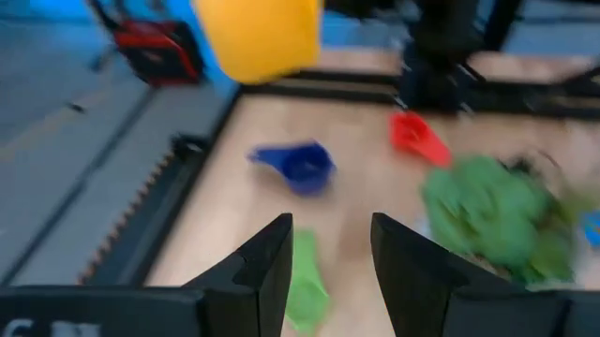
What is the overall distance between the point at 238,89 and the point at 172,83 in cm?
179.9

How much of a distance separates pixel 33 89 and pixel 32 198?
1244 millimetres

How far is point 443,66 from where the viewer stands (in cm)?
46.2

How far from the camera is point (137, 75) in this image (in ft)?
7.242

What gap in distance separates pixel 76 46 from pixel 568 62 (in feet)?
11.547

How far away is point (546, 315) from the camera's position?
3.8cm

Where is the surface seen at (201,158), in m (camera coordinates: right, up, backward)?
(-0.171, 0.022, -0.512)

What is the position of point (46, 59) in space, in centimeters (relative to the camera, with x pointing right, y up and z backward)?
(-228.1, 100.3, -267.1)

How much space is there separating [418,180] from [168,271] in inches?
14.91

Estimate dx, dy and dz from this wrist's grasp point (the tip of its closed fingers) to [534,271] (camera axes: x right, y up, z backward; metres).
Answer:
(0.171, -0.058, -0.124)

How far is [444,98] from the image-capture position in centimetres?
49.7

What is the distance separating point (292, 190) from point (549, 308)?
428 mm

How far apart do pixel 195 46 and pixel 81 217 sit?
122.4cm

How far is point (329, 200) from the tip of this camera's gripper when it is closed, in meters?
0.340

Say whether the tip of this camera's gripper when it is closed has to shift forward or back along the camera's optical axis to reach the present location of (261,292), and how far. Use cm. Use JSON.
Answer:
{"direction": "back", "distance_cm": 5.0}

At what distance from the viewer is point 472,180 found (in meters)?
0.265

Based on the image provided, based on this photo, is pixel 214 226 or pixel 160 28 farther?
pixel 160 28

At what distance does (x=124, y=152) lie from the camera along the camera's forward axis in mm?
1842

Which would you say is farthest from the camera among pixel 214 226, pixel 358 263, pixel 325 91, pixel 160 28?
pixel 160 28

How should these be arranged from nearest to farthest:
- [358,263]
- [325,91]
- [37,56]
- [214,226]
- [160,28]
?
[358,263] → [214,226] → [325,91] → [160,28] → [37,56]

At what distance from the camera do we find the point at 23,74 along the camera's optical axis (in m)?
2.555

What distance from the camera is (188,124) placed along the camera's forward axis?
192.3 centimetres

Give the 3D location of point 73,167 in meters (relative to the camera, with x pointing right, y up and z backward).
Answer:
(-1.384, 0.029, -1.814)

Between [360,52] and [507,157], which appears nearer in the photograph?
[507,157]

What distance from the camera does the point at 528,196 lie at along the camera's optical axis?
23.5cm

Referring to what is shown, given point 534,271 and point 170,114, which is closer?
point 534,271

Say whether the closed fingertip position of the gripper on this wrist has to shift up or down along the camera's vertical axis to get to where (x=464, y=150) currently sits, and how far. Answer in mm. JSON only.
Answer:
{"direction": "up", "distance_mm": 53}
